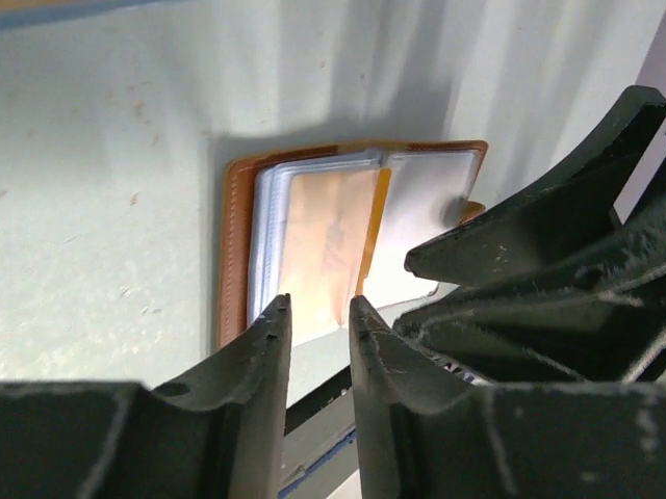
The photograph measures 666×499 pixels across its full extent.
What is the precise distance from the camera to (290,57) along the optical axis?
0.527ft

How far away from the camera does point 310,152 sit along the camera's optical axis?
0.18m

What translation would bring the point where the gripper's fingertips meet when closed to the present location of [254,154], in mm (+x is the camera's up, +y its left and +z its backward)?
(55, 25, -19)

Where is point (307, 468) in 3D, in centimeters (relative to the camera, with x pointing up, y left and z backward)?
(-15.5, 1.8, -31.6)

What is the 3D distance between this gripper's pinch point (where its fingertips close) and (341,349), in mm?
141

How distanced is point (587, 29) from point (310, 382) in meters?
0.33

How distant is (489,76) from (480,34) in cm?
3.2

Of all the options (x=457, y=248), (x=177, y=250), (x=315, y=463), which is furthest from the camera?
(x=315, y=463)

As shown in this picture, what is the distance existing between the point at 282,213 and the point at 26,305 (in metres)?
0.09

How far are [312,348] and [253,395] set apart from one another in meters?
0.18

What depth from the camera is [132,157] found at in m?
0.14

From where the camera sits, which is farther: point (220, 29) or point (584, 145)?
point (584, 145)

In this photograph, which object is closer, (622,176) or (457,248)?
(622,176)

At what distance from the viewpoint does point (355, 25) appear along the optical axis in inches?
6.92

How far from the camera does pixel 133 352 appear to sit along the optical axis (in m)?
0.17

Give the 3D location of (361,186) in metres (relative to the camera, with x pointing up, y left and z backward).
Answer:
(0.029, -0.013, -0.205)

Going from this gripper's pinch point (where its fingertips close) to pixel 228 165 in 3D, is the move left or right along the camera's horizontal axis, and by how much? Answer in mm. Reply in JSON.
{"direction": "left", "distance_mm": 33}

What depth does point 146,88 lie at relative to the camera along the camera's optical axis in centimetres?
12.9

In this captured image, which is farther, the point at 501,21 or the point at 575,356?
the point at 501,21

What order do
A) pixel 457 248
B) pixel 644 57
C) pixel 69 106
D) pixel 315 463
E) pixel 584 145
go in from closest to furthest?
pixel 69 106, pixel 584 145, pixel 457 248, pixel 315 463, pixel 644 57

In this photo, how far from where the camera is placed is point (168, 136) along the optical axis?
140 millimetres

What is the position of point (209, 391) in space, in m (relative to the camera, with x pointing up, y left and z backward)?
(-0.023, 0.020, -0.073)

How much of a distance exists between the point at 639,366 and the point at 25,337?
193mm

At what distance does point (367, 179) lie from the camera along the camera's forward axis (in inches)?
8.10

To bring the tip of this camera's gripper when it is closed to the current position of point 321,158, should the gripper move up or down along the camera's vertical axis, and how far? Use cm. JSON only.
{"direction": "up", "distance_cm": 5.7}

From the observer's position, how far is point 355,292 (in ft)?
0.79

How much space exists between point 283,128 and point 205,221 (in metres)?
0.05
